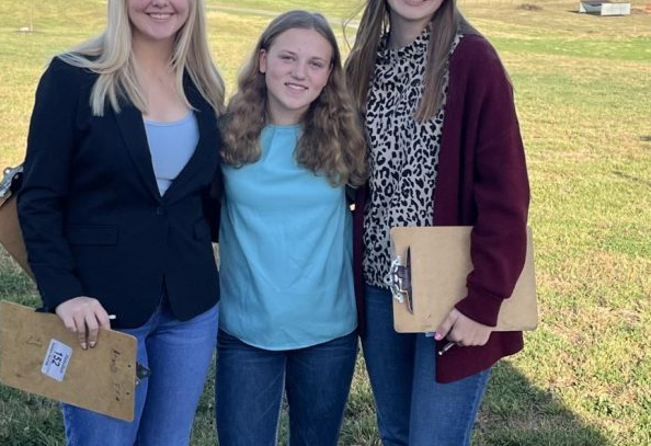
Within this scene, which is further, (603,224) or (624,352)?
(603,224)

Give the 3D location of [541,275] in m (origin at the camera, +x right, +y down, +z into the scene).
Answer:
(1.58, 0.39, 7.42)

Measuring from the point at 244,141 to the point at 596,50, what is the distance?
3696 cm

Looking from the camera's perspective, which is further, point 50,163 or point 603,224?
point 603,224

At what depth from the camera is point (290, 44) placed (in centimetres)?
272

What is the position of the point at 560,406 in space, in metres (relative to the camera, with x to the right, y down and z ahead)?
(1.16, 0.91, 5.01)

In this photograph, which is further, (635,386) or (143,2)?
(635,386)

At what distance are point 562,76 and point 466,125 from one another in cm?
2409

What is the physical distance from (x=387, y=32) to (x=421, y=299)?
801 mm

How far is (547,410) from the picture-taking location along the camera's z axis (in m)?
4.95

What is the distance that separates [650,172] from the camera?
38.7 ft

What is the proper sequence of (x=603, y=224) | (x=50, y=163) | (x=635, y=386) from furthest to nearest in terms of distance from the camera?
(x=603, y=224)
(x=635, y=386)
(x=50, y=163)

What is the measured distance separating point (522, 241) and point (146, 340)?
3.46 ft

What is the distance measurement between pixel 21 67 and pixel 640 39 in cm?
3000

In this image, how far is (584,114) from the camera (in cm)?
1755

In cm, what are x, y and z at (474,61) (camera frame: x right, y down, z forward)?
(38, -41, 258)

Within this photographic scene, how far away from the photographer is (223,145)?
2767 millimetres

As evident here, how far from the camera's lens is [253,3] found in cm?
5566

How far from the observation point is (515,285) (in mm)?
2668

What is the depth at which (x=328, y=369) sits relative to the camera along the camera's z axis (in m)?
2.82

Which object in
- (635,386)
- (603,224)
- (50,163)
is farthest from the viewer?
(603,224)

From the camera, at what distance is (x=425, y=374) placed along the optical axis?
2.65m

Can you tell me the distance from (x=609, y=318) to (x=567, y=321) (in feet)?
0.96
